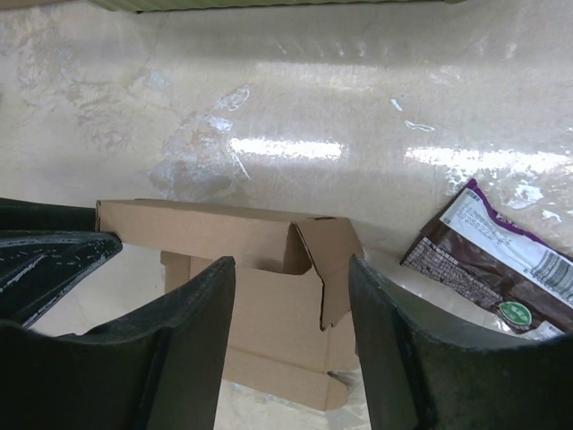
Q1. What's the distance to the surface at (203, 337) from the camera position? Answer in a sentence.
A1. Its depth is about 9.4cm.

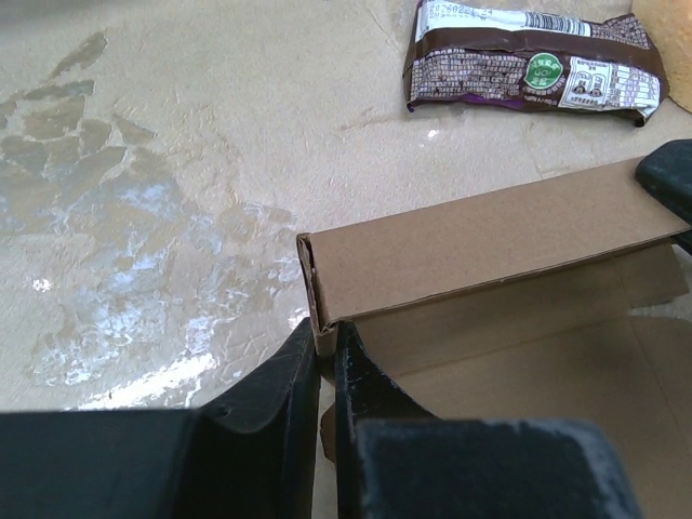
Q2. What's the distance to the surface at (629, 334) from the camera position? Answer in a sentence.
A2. Its depth is about 17.8cm.

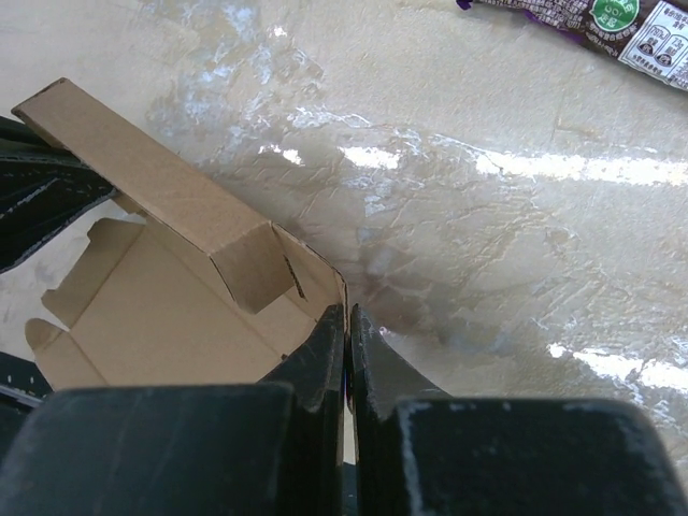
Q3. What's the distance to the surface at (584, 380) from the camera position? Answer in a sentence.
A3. Its depth is about 18.2cm.

